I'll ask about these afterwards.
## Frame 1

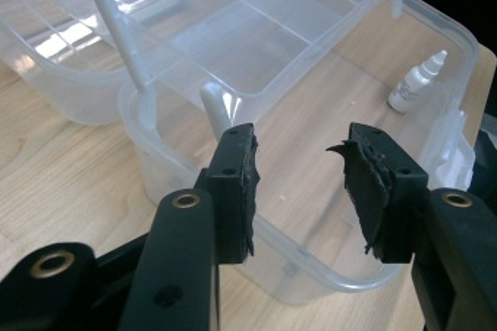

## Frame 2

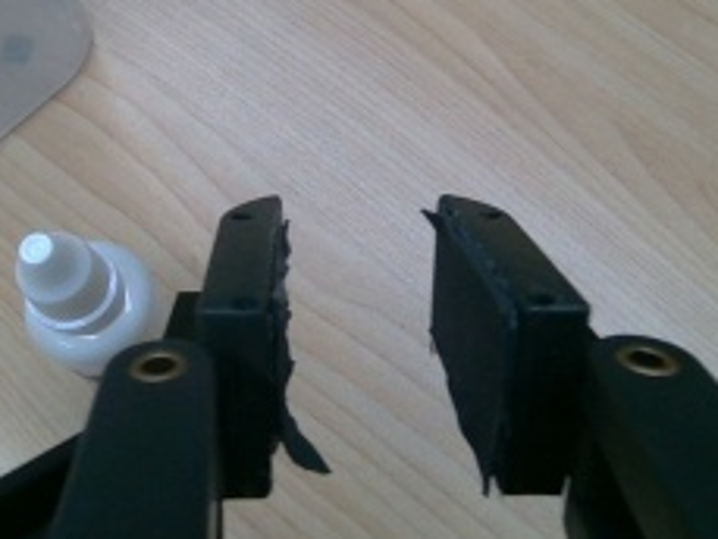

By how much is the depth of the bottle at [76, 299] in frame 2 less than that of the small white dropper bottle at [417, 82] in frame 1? 21.8 centimeters
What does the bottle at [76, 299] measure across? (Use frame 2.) 3.0 centimeters
